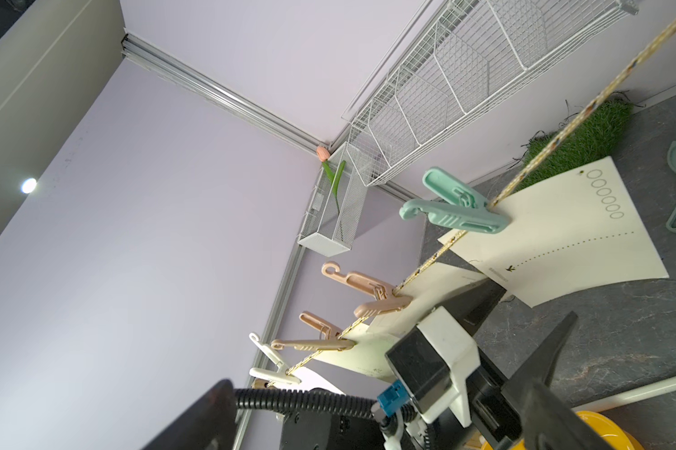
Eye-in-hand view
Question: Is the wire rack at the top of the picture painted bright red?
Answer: No, the wire rack is white.

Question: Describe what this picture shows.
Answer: A tilted view shows sheets of paper clipped to a rope with clothespins, with black gripper parts in front and a white wire rack, a tulip-like flower and pale walls behind.

Question: distance left right from fingers to the teal clothespin located at (456, 208)? Give it in millimetres. A rough figure will do.
Answer: Right 43 millimetres

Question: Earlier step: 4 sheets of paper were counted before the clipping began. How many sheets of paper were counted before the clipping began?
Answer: 4 sheets of paper were counted.

Question: How much up-down offset separates the teal clothespin located at (456, 208) from the TCP's approach line in the tool frame? Give it in millimetres. A rough figure will do.
Answer: Up 21 millimetres

Question: Is the teal clothespin located at (456, 208) beyond where the jaws end up after a 200 millimetres advance along their pointing direction? Return a boolean.
Answer: False

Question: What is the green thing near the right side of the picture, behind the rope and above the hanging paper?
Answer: It is a patch of what looks like artificial grass.

